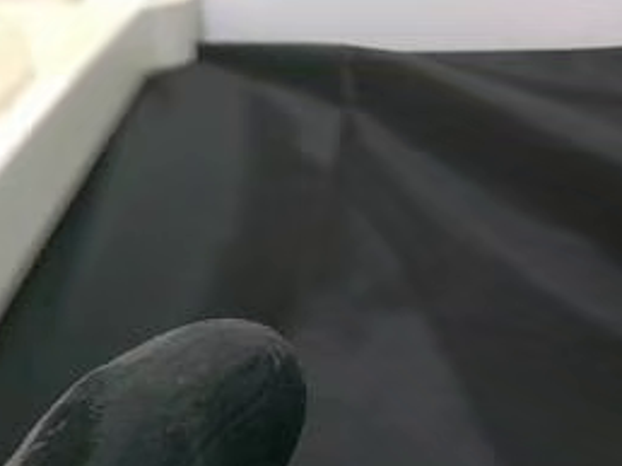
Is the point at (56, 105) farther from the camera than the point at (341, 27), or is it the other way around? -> The point at (341, 27) is more distant.
